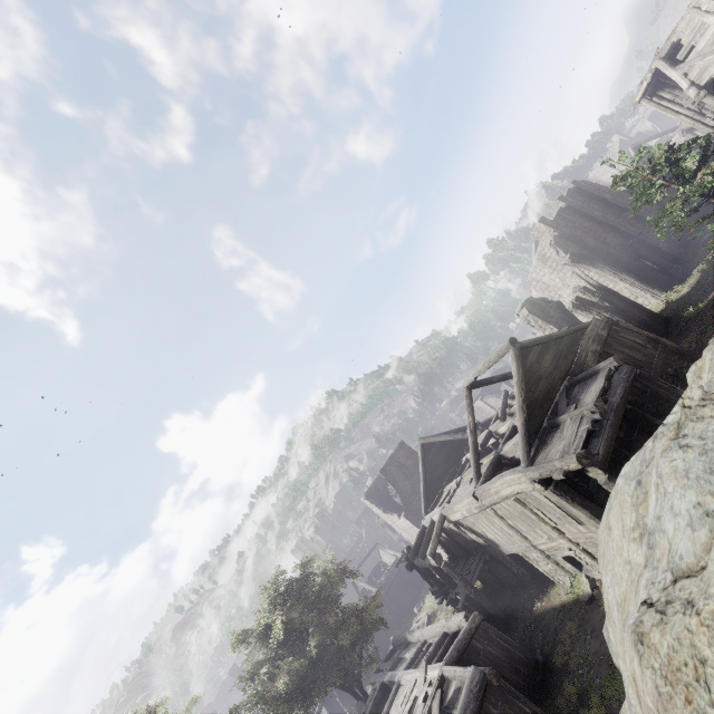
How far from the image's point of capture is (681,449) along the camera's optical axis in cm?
309

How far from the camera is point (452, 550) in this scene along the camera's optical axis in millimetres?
23469

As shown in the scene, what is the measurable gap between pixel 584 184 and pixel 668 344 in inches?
1069

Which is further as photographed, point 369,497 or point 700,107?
point 369,497

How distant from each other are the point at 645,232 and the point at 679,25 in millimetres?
15376

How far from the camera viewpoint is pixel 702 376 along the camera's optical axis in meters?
3.46

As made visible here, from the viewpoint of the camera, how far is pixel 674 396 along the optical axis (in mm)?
12000

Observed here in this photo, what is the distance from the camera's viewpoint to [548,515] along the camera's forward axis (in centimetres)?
1334

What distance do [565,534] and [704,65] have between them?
86.5ft

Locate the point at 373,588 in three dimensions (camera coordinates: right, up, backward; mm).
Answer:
(1764, -25249, -38938)

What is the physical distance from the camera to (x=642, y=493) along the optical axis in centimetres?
339

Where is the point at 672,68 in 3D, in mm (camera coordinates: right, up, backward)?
(19491, 17835, -22078)

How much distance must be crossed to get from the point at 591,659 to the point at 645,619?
13.7 m

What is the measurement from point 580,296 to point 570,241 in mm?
7714

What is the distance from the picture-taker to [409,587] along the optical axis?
127ft

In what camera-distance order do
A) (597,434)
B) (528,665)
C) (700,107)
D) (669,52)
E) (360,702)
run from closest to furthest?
(597,434)
(528,665)
(360,702)
(669,52)
(700,107)

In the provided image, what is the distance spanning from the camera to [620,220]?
109 ft

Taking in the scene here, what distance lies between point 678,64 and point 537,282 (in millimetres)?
16661

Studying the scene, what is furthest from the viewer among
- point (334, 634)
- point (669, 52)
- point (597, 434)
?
point (669, 52)

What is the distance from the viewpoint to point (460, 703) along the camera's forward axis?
34.4ft

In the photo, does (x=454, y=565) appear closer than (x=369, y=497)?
Yes

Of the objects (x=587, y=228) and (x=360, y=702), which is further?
(x=587, y=228)

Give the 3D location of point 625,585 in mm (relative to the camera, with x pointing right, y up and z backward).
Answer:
(2404, -2045, -3199)
